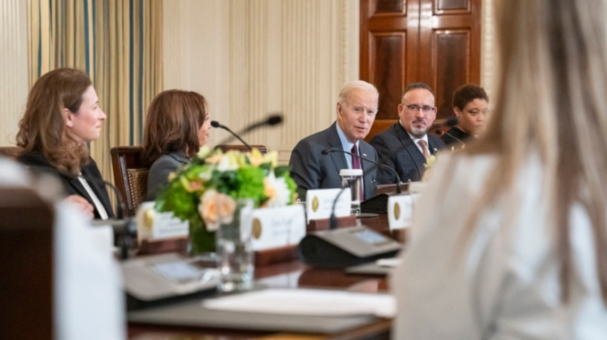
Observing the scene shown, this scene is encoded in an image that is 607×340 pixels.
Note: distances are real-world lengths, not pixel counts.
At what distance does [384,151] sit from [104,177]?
2236 mm

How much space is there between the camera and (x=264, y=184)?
2.25 meters

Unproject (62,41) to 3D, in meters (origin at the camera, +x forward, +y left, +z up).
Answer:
(6.30, 1.68, 0.90)

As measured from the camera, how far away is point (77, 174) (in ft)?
11.1

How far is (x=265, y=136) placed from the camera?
26.1 feet

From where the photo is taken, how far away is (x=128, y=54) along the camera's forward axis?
22.9 ft

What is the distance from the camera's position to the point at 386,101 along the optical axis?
7754 millimetres

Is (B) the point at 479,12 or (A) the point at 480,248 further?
(B) the point at 479,12

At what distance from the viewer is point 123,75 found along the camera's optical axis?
6.92 metres

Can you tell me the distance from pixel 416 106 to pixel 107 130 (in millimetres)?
2385

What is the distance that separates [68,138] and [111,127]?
11.2ft

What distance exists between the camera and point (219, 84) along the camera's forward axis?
8.02 metres

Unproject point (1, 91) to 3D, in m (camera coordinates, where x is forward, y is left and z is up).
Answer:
(5.39, 1.80, 0.47)

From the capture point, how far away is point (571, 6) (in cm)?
124

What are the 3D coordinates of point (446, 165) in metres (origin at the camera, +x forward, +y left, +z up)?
(1.25, -0.20, 0.01)

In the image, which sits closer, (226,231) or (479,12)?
(226,231)

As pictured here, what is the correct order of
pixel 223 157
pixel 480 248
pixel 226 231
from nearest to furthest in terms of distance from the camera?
pixel 480 248 < pixel 226 231 < pixel 223 157

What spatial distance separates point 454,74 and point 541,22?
21.3 feet

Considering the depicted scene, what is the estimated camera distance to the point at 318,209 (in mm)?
2959

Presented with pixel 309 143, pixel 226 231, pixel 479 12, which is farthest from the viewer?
pixel 479 12

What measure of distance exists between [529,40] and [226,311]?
647 millimetres

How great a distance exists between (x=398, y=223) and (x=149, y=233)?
904 mm

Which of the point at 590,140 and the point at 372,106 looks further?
the point at 372,106
